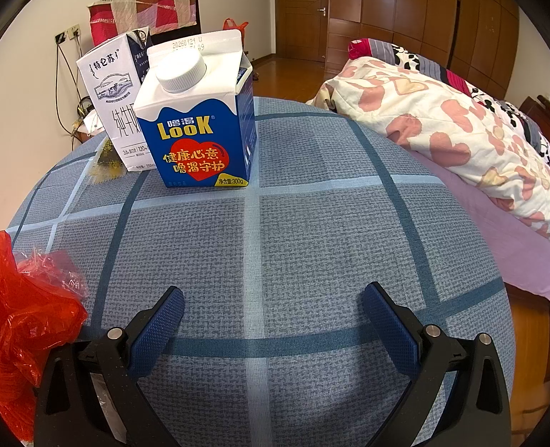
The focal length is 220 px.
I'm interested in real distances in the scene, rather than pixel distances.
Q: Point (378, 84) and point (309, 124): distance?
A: 43.9 cm
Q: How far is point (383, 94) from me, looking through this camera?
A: 42.6 cm
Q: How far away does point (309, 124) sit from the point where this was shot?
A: 20.6 cm
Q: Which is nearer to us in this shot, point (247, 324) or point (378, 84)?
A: point (247, 324)
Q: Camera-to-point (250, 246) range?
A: 13.1 cm
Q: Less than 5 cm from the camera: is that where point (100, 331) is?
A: no
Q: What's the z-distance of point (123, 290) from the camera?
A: 11.3 cm
